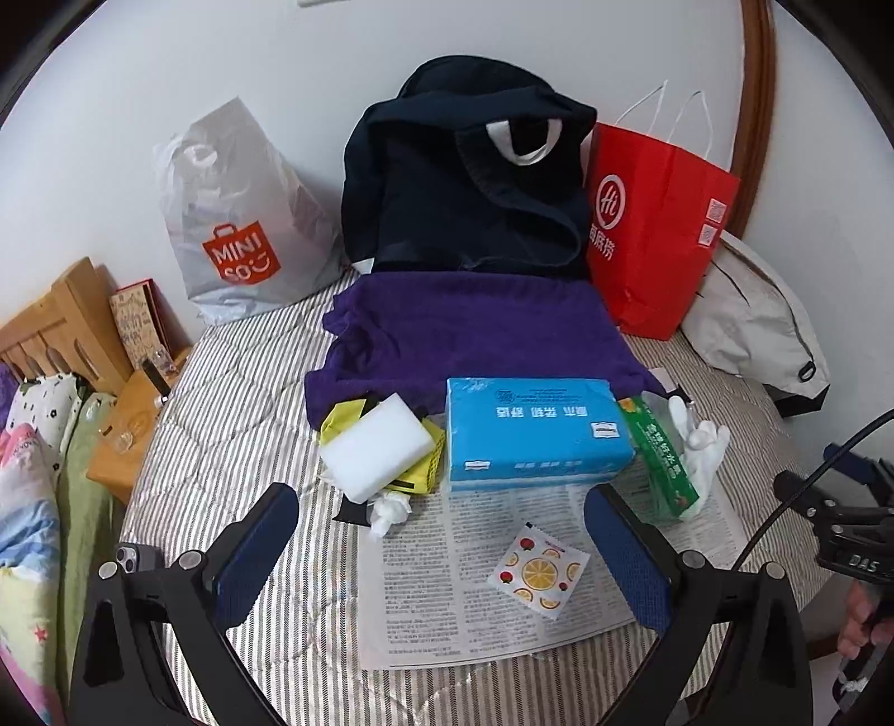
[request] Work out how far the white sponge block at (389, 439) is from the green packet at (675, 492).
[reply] roughly 25.5 centimeters
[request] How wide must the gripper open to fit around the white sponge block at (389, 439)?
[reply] My estimate is 5.2 centimeters.
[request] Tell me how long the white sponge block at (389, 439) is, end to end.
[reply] About 7.9 centimeters, I think.
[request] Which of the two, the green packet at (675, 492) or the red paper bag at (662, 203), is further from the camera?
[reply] The red paper bag is the farther one.
